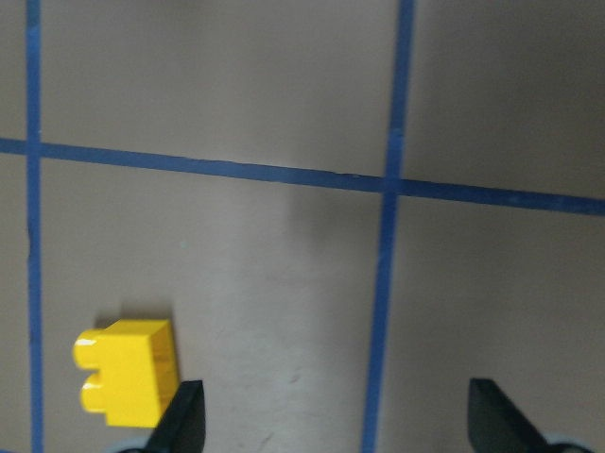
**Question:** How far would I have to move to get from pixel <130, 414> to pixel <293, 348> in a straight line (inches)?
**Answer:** 4.5 inches.

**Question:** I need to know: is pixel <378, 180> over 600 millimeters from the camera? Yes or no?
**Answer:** No.

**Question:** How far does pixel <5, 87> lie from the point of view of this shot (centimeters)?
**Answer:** 29.4 centimeters.

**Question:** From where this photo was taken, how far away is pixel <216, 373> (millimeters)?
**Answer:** 299 millimeters.

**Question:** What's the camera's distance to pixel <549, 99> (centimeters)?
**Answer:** 25.6 centimeters.

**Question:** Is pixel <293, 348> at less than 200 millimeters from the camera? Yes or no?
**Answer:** No.

